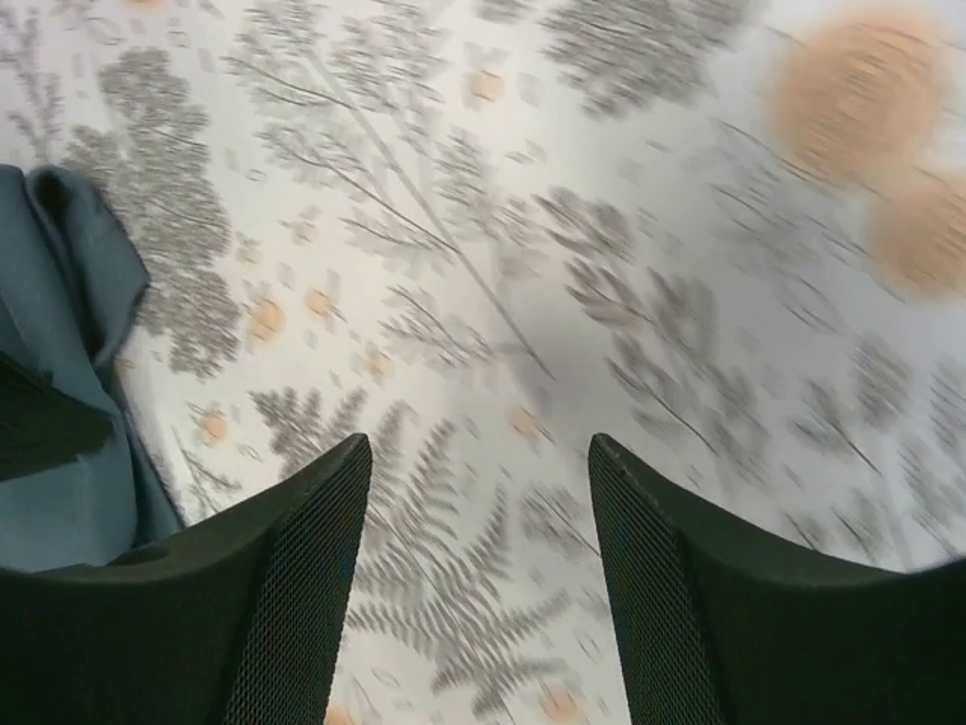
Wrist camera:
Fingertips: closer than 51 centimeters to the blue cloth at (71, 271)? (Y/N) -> Y
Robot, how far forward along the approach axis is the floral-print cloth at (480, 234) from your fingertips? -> 3.0 inches
